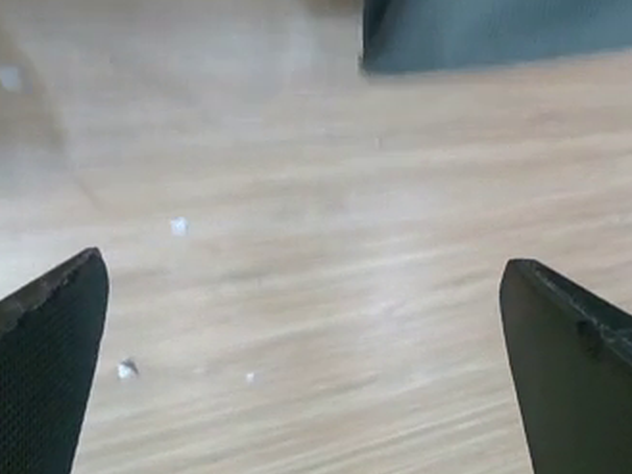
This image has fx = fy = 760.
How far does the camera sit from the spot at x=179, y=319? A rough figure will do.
Seen from the camera, the spot at x=179, y=319 lies at a depth of 22 cm.
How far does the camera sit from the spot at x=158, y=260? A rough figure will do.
Seen from the camera, the spot at x=158, y=260 lies at a depth of 20 cm.
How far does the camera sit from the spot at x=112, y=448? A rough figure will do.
Seen from the camera, the spot at x=112, y=448 lies at a depth of 25 cm.
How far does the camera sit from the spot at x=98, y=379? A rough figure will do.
Seen from the camera, the spot at x=98, y=379 lies at a depth of 22 cm.
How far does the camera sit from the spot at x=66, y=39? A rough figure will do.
Seen from the camera, the spot at x=66, y=39 lies at a depth of 15 cm.
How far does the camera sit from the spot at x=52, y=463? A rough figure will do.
Seen from the camera, the spot at x=52, y=463 lies at a depth of 12 cm.
